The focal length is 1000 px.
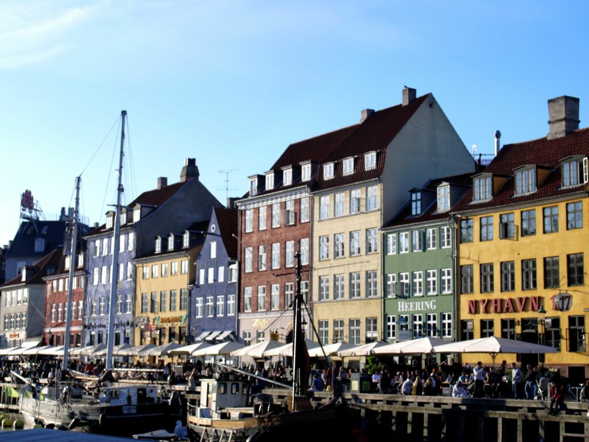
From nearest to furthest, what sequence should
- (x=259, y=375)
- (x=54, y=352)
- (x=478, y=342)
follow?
(x=478, y=342) < (x=259, y=375) < (x=54, y=352)

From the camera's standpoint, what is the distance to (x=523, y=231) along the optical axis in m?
50.0

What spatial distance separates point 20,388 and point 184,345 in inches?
646

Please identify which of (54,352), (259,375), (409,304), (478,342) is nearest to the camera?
(478,342)

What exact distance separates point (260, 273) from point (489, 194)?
2042cm

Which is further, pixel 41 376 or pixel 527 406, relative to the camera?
pixel 41 376

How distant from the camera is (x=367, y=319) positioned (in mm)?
58719

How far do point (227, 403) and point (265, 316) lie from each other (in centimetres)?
2842

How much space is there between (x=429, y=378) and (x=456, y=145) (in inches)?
1118

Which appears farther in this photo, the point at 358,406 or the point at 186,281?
the point at 186,281

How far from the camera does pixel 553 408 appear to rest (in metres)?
31.6

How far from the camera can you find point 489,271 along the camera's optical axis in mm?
51625

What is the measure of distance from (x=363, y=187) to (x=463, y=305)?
11115 millimetres

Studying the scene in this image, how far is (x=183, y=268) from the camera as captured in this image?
77.3m

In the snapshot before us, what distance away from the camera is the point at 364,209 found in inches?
2362

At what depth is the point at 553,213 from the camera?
48.6m

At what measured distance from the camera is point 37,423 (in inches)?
1874

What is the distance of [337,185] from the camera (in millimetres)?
61906

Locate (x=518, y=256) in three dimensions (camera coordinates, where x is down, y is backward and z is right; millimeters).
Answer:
(1790, -50031, 11154)

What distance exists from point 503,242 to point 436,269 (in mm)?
4923

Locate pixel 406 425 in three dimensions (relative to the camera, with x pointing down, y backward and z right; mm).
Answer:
(7609, -37500, 4175)

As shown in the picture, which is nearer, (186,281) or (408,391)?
(408,391)

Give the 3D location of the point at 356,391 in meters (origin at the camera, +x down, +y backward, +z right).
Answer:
(6.98, -41.25, 2.56)
